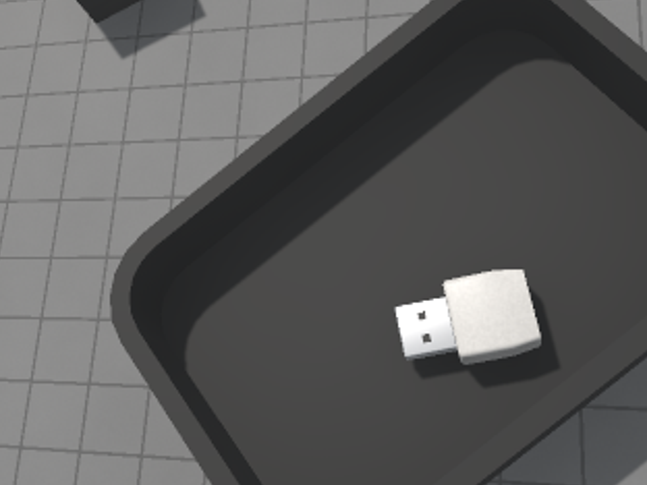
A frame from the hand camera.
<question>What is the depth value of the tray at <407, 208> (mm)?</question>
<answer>Looks like 213 mm.</answer>
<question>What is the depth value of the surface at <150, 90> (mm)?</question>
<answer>Looks like 243 mm.</answer>
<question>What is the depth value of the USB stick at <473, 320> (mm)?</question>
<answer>Looks like 190 mm.</answer>
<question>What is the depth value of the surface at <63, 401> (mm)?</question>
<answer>Looks like 219 mm.</answer>
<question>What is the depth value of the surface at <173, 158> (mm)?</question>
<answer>Looks like 235 mm.</answer>
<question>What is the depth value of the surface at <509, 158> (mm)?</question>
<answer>Looks like 211 mm.</answer>
